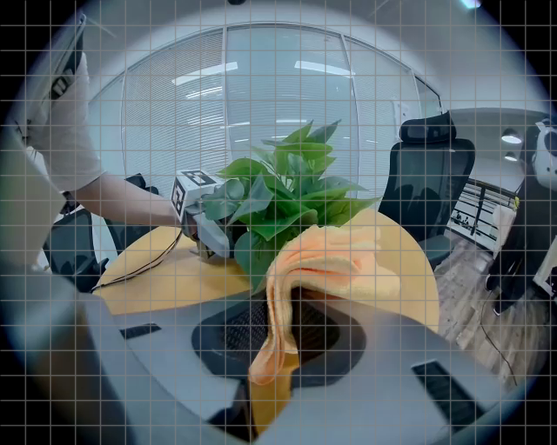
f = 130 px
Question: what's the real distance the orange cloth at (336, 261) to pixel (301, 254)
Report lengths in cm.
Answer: ~2.8 cm

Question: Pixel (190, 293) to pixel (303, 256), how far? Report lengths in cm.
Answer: 21.3 cm

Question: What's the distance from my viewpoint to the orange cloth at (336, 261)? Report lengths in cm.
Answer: I'd estimate 9.7 cm.

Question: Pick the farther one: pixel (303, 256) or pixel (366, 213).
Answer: That's pixel (366, 213).

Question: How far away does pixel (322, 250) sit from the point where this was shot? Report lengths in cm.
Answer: Pixel (322, 250) sits about 10.0 cm away.

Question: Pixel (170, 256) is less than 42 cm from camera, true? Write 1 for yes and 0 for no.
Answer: 1

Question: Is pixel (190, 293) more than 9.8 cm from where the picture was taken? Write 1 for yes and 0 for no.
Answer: 1

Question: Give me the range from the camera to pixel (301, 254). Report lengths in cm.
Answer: Somewhere near 9.9 cm.

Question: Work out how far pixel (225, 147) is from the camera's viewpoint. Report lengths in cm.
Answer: 86.7 cm, roughly.

